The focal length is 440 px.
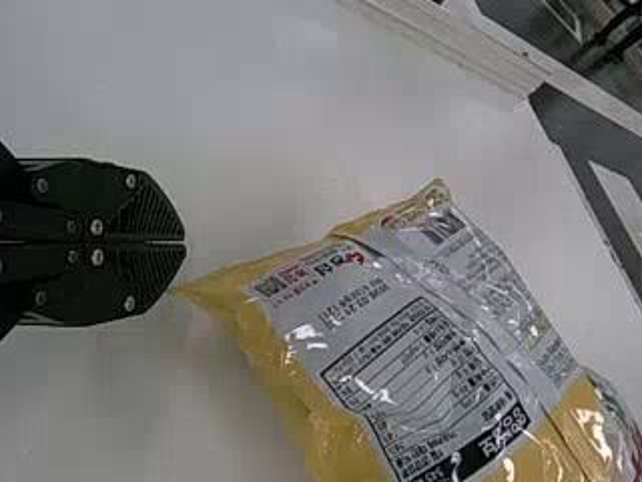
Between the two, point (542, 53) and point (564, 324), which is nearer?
point (564, 324)

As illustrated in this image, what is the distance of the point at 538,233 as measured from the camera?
0.427 m

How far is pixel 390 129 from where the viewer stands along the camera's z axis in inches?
15.21

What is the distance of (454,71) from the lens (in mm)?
530

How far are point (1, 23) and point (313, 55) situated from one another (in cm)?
23.1

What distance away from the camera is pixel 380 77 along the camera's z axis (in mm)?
427

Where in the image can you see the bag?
(408, 342)

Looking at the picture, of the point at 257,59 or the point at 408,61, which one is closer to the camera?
the point at 257,59

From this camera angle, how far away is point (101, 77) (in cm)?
25.2

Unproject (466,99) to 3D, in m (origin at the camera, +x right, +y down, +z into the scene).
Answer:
(0.169, -0.165, 0.505)

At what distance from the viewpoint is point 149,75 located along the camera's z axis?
0.896ft

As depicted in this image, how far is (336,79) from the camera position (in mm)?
384

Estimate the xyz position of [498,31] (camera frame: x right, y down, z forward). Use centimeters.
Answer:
(143.2, -169.4, 348.8)

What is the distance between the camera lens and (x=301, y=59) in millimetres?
372

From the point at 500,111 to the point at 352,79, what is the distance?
0.244 metres

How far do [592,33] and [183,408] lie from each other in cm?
726.5

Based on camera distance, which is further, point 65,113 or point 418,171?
point 418,171

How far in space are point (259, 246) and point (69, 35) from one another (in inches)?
6.73
